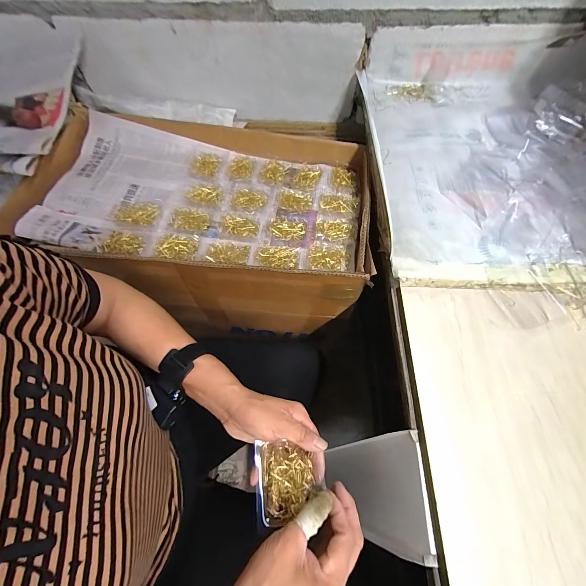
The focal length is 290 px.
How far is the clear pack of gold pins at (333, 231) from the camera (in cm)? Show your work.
Edge pixels: (314, 230), (357, 230)
Actual span ~ 7.6 cm
Span in the image = 357 - 314 = 43 px
Depth = focal length * actual span / span in the image = 290 * 7.6 / 43 = 51.3 cm
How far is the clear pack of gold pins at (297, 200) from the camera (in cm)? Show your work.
Edge pixels: (276, 198), (312, 204)
Actual span ~ 6.9 cm
Span in the image = sqrt((312 - 276)**2 + (204 - 198)**2) = 36 px
Depth = focal length * actual span / span in the image = 290 * 6.9 / 36 = 55.6 cm
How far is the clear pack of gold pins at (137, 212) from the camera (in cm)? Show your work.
Edge pixels: (114, 214), (160, 214)
Actual span ~ 8.0 cm
Span in the image = 160 - 114 = 46 px
Depth = focal length * actual span / span in the image = 290 * 8.0 / 46 = 50.4 cm
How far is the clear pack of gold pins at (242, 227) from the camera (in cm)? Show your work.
Edge pixels: (220, 223), (258, 230)
Actual span ~ 6.8 cm
Span in the image = sqrt((258 - 220)**2 + (230 - 223)**2) = 39 px
Depth = focal length * actual span / span in the image = 290 * 6.8 / 39 = 50.6 cm
